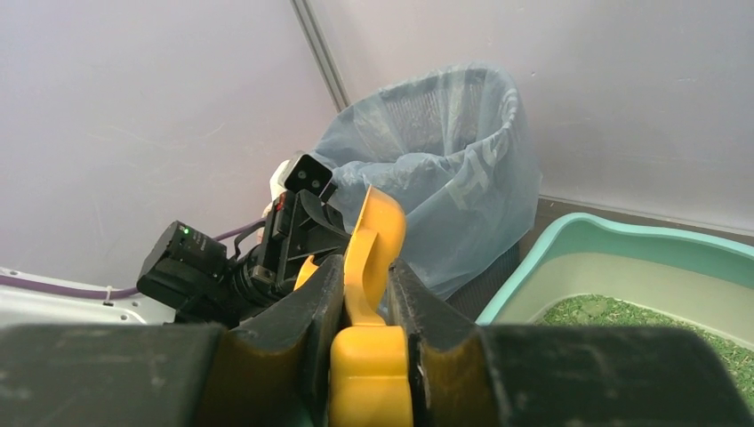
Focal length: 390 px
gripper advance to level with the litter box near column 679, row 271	14.6 centimeters
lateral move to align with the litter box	Right by 35.0 centimeters
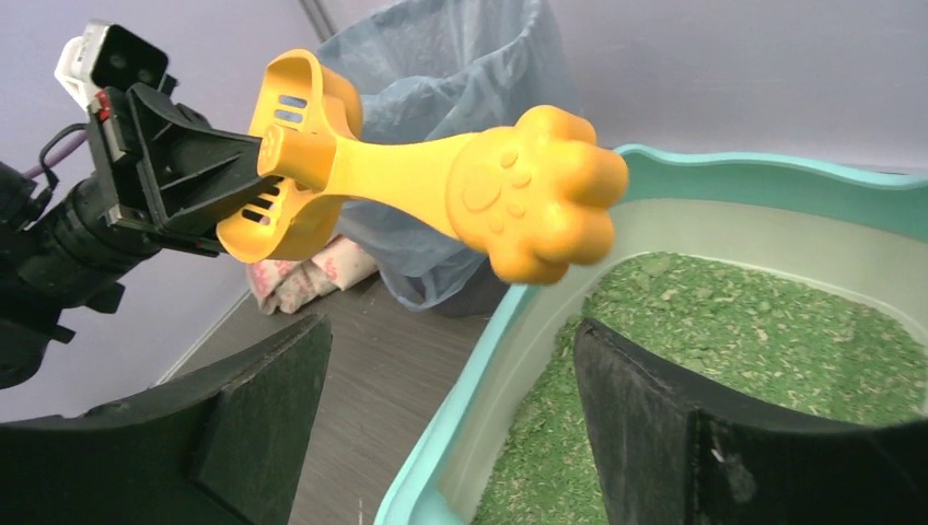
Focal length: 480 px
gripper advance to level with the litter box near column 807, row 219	21.5 centimeters
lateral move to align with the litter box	Right by 31.1 centimeters
